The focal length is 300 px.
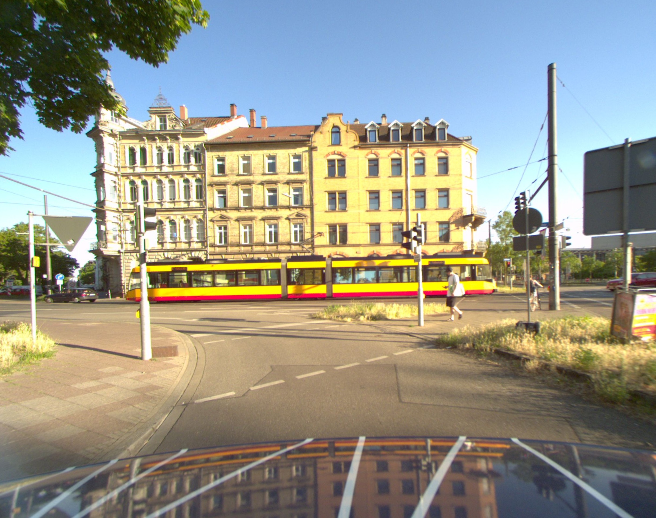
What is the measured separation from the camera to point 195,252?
107ft

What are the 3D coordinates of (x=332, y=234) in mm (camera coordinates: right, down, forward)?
(616, -2475, 31121)

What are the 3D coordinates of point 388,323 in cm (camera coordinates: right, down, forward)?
(217, 230, 1018)

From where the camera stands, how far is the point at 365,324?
1039cm

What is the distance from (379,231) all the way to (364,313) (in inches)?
780

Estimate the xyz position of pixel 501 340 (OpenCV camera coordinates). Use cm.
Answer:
(360, 166, 562)

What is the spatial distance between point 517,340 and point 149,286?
86.7ft

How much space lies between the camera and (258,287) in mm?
23290

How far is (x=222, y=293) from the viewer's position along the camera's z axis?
23661 mm

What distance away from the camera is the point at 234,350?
7.62 m

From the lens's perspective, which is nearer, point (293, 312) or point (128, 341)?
point (128, 341)

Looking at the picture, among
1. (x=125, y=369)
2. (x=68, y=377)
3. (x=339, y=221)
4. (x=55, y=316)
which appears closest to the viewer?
(x=68, y=377)

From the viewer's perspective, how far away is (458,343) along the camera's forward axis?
227 inches

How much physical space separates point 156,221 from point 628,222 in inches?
1457

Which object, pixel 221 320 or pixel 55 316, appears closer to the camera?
pixel 221 320

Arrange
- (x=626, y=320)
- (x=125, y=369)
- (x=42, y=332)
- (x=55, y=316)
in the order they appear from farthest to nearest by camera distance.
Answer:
1. (x=55, y=316)
2. (x=42, y=332)
3. (x=125, y=369)
4. (x=626, y=320)

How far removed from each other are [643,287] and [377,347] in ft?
98.7

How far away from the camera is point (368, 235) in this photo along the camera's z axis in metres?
30.4

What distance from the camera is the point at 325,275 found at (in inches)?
888

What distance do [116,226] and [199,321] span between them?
88.0ft

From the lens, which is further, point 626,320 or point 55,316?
point 55,316

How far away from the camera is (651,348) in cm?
435

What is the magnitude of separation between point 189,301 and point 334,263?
11846 mm
